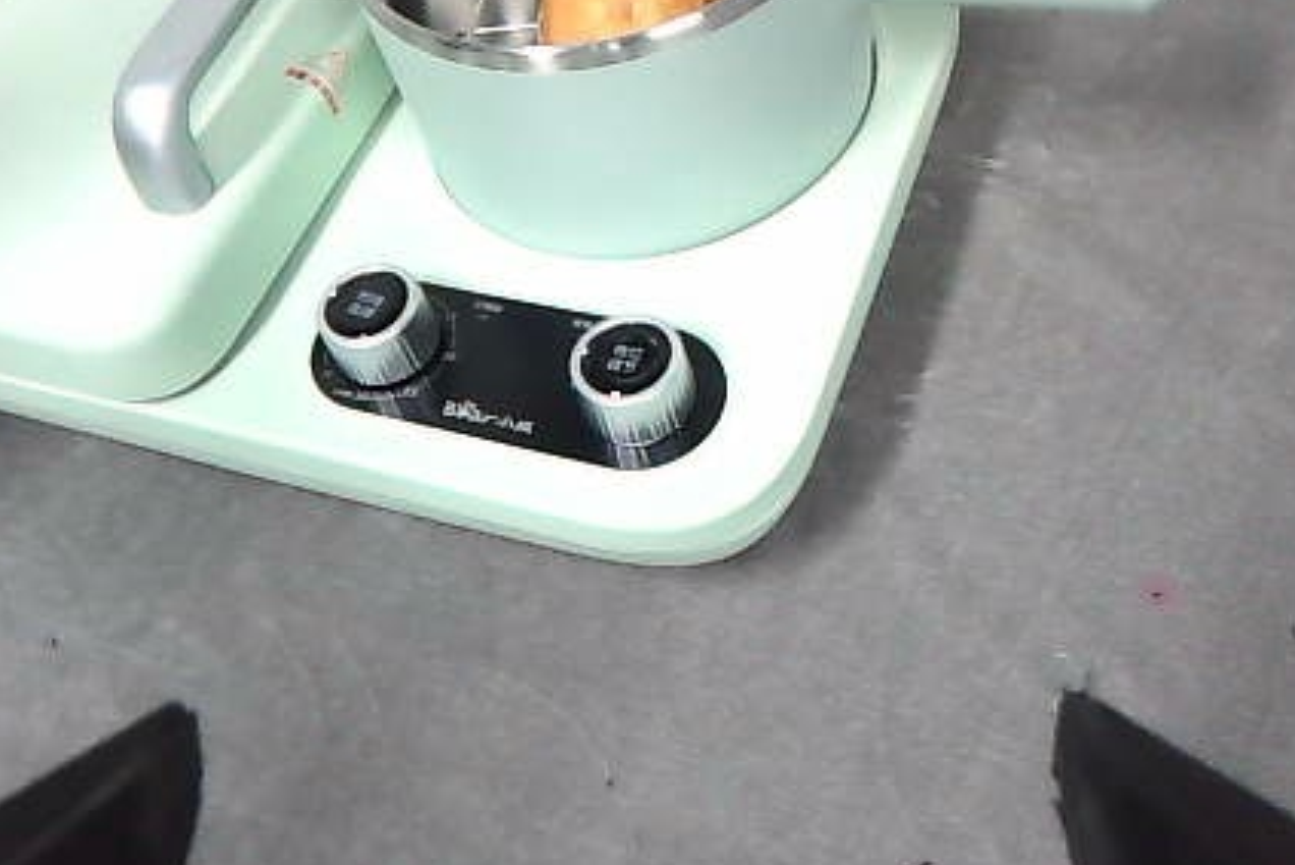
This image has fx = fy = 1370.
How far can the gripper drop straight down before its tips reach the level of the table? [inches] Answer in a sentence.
The tool tip's height over the table is 10.2 inches.
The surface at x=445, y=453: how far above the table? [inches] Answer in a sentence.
The surface at x=445, y=453 is 2.1 inches above the table.
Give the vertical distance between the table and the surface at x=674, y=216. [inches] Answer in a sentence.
Measured up from the table, the surface at x=674, y=216 is at 2.8 inches.
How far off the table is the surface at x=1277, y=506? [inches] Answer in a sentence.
The surface at x=1277, y=506 is 0.0 inches above the table.
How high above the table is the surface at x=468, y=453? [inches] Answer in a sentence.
Relative to the table, the height of the surface at x=468, y=453 is 2.1 inches.
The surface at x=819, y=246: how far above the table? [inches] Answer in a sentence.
Measured up from the table, the surface at x=819, y=246 is at 2.1 inches.
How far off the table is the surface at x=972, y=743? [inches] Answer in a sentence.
The surface at x=972, y=743 is 0.0 inches above the table.
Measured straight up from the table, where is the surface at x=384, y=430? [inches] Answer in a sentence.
The surface at x=384, y=430 is 2.1 inches above the table.
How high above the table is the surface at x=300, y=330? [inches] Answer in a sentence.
The surface at x=300, y=330 is 2.2 inches above the table.
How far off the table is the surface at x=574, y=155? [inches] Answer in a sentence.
Relative to the table, the height of the surface at x=574, y=155 is 4.0 inches.
